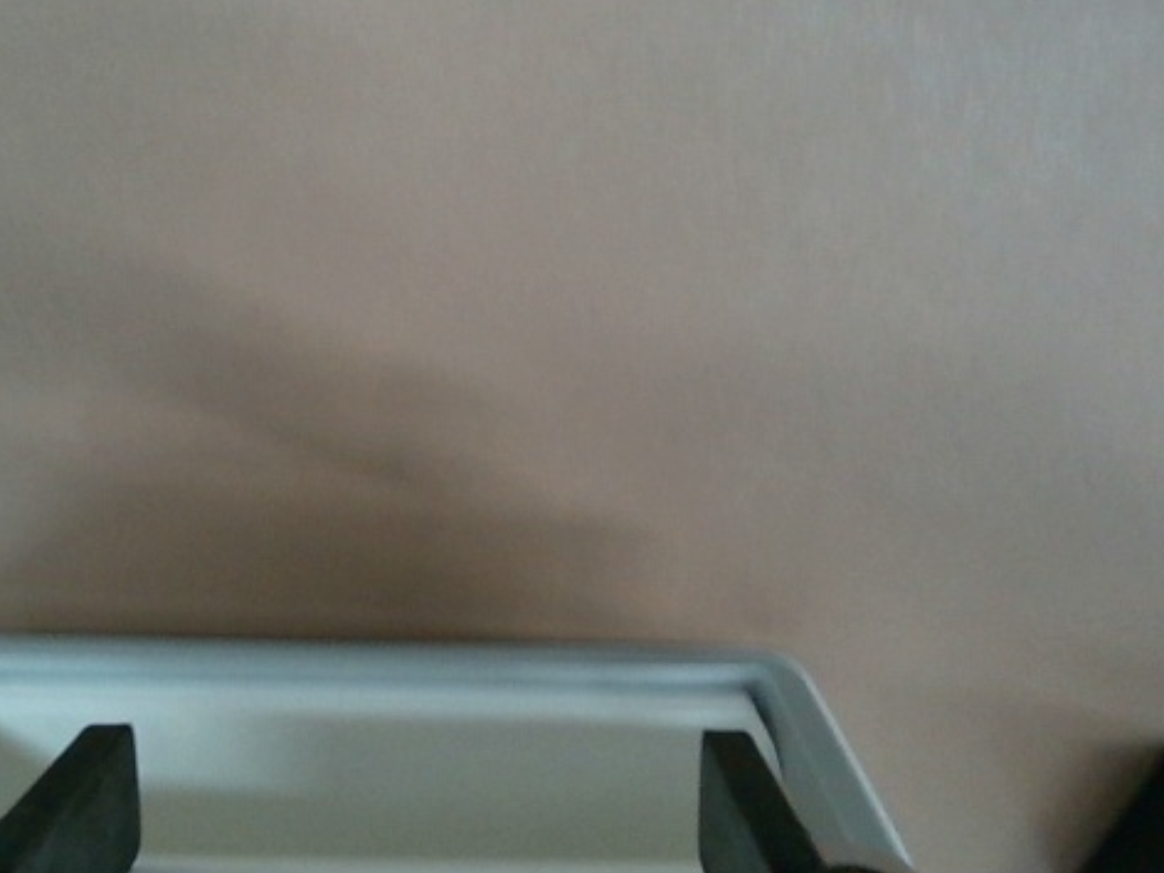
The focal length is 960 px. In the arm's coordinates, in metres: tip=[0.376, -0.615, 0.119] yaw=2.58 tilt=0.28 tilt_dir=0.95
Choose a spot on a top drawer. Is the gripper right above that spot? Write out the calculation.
Top drawer: at (351, 672)
Going straight down, the gripper lands at: (448, 475)
Gap right in the picture ≈ -0.031 m
Gap up in the picture ≈ -0.058 m
Picture right, in the arm's axes = (cos(yaw), sin(yaw)) = (cos(2.58), sin(2.58)) = (-0.846, 0.533)
Picture up, in the arm's axes = (-sin(yaw), cos(yaw)) = (-0.533, -0.846)
Move = gap right × picture right + gap up × picture up = -0.031 × (-0.846, 0.533) + (-0.058) × (-0.533, -0.846) = (0.057, 0.033) m
Target = tip + move = (0.376, -0.615) + (0.057, 0.033) = (0.433, -0.582) m
Length of the move = √(0.057² + 0.033²) = 0.066 m
Lined up (within 0.02 m)? 0.066 ≥ 0.02, so no
